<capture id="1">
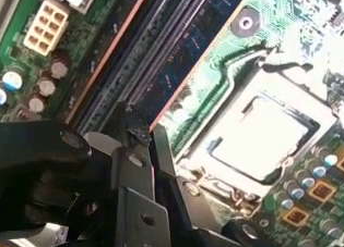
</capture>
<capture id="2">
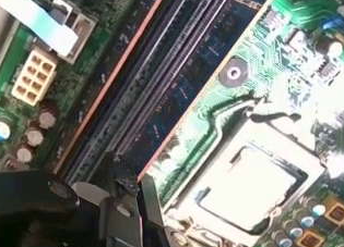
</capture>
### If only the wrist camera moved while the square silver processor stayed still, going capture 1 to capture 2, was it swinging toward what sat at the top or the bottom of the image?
the top

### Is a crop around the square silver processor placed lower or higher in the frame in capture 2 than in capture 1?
lower

